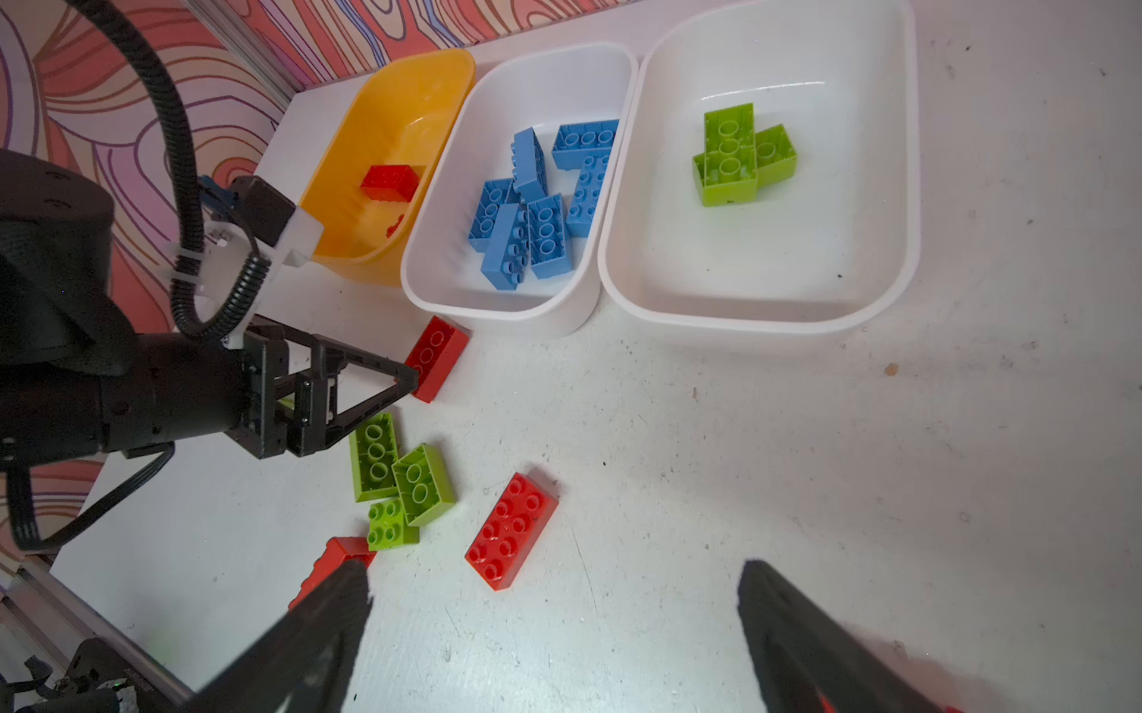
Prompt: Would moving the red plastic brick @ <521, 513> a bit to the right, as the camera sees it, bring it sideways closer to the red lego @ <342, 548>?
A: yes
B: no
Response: B

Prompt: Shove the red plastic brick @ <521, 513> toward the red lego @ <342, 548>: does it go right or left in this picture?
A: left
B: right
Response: A

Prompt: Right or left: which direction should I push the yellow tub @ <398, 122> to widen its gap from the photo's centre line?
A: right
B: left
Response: B

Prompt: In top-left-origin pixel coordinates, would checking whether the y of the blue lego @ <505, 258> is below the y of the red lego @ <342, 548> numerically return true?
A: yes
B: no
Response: A

